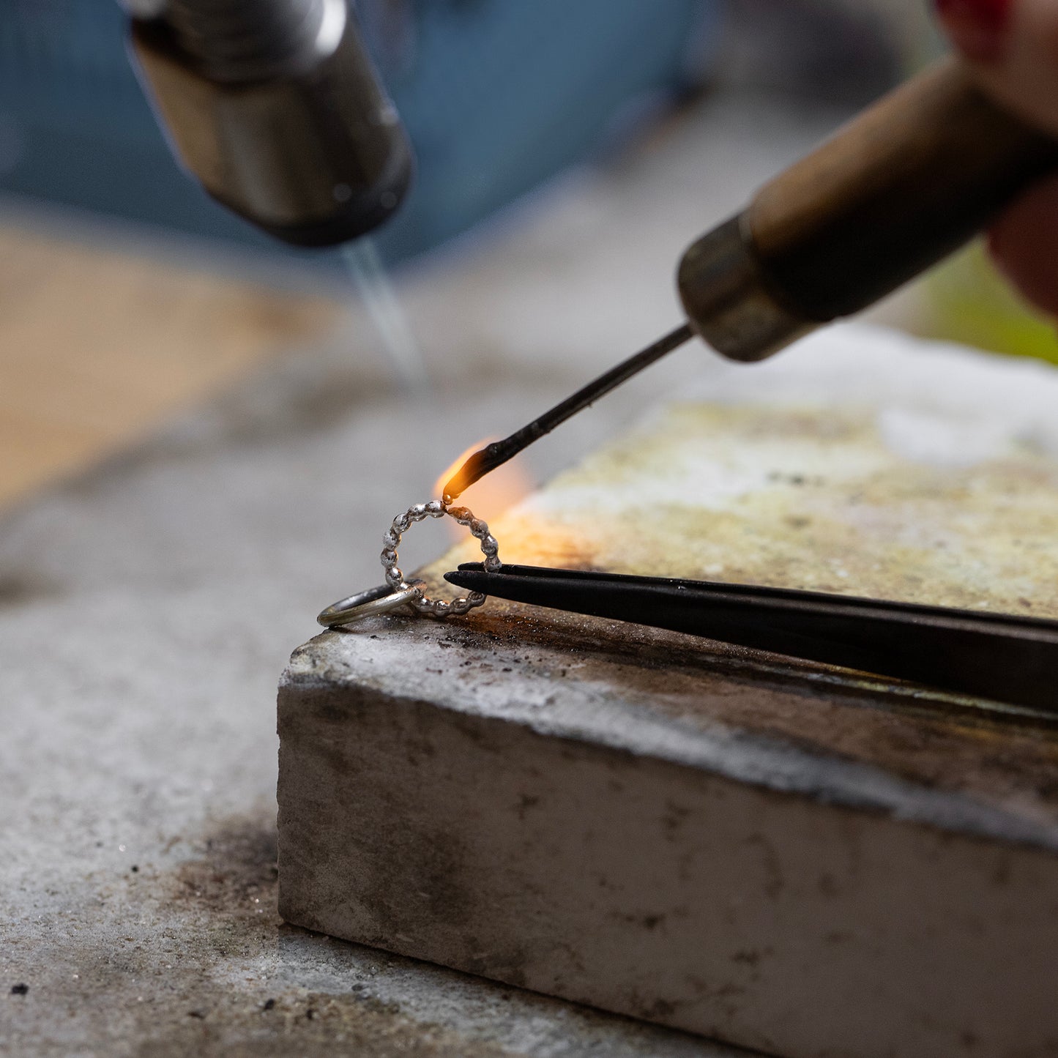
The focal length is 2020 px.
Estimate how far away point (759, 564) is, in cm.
34.7
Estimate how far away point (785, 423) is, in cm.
42.0
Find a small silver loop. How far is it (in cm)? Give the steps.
Position in the image: (368, 604)
Edge pixels: (316, 620), (419, 589)
Apparent span = sqrt((419 - 316)**2 + (620 - 589)**2) = 108 px
True span ~ 1.7 cm
Distance = focal length * true span / apparent span = 2020 * 1.7 / 108 = 31.8 cm
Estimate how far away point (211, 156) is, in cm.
32.0
